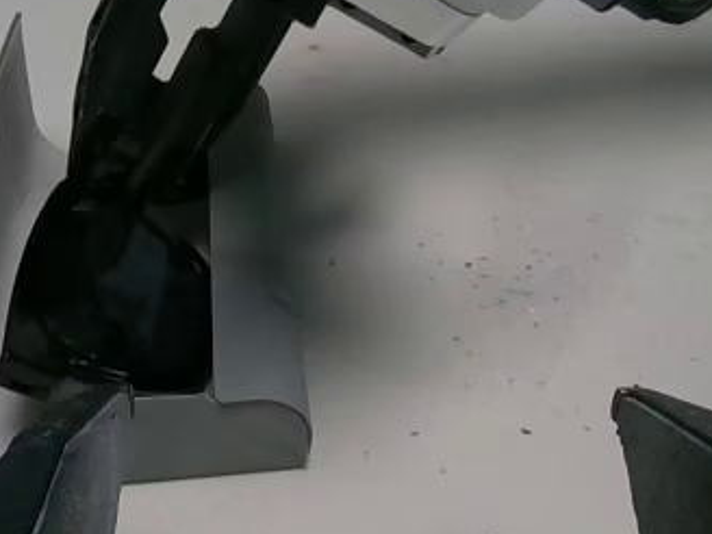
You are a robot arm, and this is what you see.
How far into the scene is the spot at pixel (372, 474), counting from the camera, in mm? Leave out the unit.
196
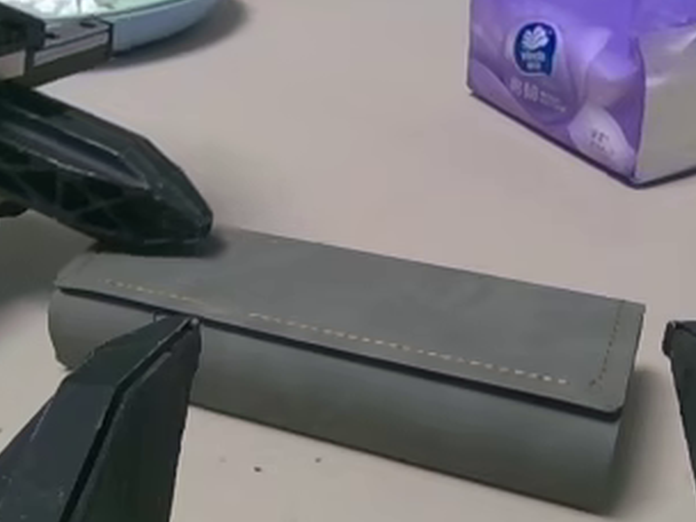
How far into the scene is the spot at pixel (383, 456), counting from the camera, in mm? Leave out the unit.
217
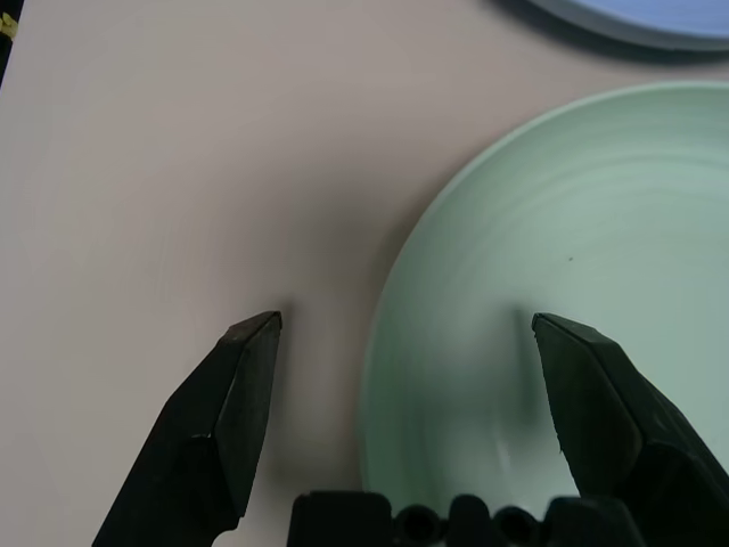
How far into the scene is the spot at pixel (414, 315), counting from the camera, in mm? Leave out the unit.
146
